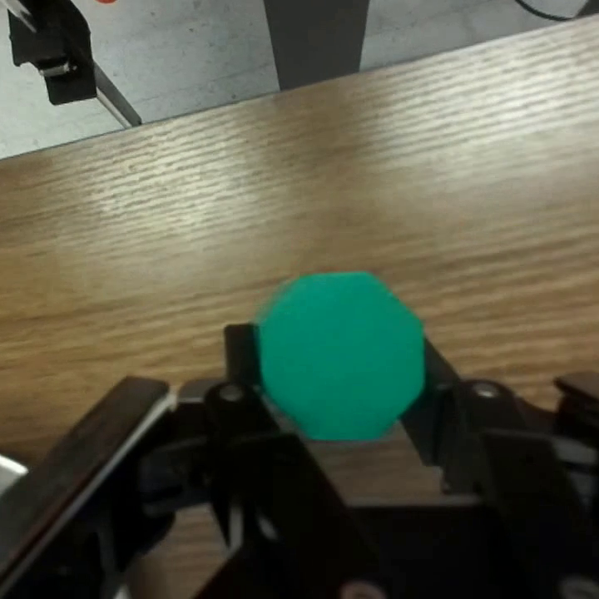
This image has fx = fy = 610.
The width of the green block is 37 mm.
